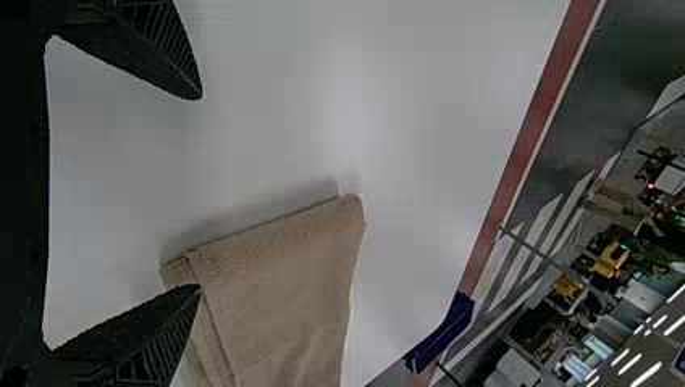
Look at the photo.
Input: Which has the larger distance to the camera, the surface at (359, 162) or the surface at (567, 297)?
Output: surface at (567, 297)
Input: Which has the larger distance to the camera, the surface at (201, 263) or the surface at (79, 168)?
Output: surface at (201, 263)
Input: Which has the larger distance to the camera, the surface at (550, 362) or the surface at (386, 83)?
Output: surface at (550, 362)
